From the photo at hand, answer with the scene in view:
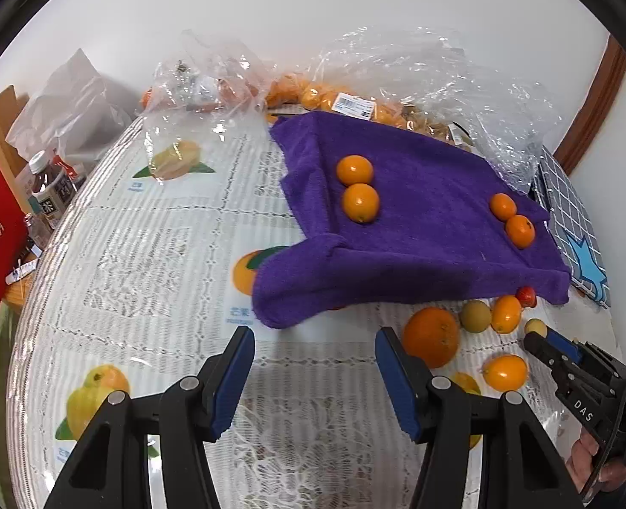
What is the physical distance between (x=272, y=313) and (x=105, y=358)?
4.72 inches

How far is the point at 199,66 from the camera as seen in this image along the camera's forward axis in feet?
0.812

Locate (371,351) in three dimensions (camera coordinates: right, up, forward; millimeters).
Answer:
(38, -64, 162)

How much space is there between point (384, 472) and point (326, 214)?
17.3 cm

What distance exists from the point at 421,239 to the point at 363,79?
11.33 inches

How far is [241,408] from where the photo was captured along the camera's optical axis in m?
0.127

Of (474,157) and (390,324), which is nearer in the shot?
(390,324)

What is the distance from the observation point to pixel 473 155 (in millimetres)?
317

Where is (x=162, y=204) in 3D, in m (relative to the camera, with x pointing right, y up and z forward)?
(-0.133, 0.045, 0.202)

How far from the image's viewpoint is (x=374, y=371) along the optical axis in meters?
0.154

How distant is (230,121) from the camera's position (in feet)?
0.874

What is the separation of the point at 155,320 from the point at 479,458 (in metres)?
0.251

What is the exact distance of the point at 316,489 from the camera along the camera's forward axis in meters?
0.104

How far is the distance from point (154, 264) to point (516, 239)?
1.226 feet

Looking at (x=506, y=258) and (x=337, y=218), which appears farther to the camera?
(x=506, y=258)

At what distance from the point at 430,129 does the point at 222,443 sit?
0.447 m

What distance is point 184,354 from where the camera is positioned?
0.138 meters

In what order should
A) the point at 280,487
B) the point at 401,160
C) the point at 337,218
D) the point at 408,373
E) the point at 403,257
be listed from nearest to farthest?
the point at 408,373 < the point at 280,487 < the point at 403,257 < the point at 337,218 < the point at 401,160

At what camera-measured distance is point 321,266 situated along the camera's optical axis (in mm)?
151

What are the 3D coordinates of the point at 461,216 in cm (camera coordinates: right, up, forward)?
(17.0, 4.5, 26.5)

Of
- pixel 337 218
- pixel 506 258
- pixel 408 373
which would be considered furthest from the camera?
pixel 506 258

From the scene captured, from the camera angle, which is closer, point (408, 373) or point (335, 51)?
point (408, 373)

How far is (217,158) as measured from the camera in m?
0.249
